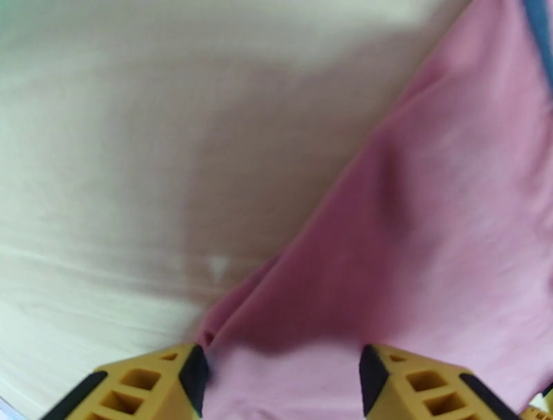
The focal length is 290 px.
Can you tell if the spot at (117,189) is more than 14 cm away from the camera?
No.
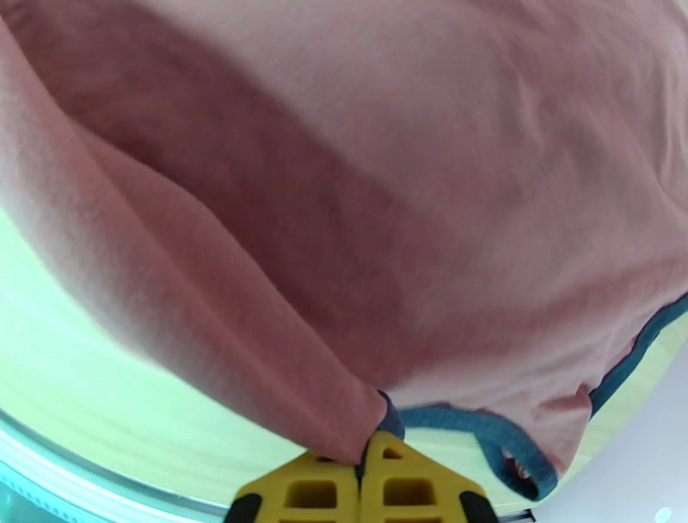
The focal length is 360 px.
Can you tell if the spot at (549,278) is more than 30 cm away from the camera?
No.
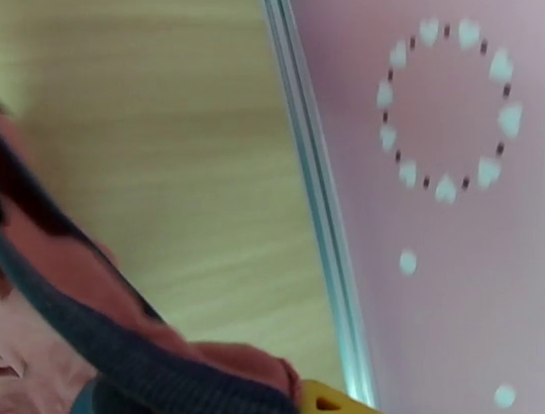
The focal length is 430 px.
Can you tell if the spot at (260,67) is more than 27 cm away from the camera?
Yes.
